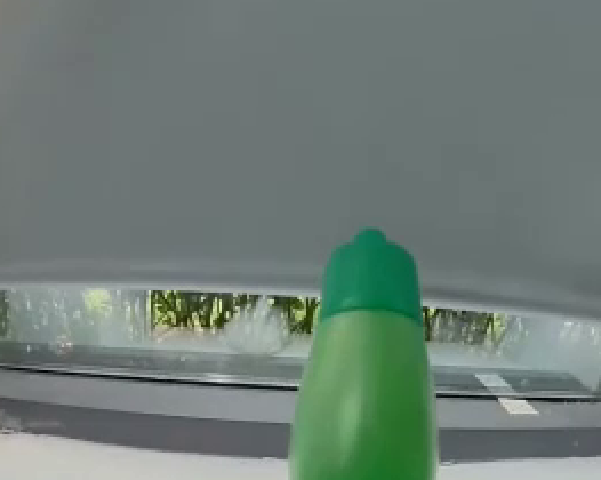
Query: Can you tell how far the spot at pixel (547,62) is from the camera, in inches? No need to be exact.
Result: 8 in.
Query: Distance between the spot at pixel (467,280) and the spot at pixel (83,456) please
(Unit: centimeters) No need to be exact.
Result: 41 cm.
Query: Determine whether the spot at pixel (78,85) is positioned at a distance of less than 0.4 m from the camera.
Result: Yep.
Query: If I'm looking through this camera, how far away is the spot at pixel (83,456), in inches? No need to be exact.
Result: 12 in.
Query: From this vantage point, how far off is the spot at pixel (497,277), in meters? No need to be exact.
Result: 0.19 m.
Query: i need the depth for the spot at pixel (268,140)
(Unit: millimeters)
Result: 209 mm.
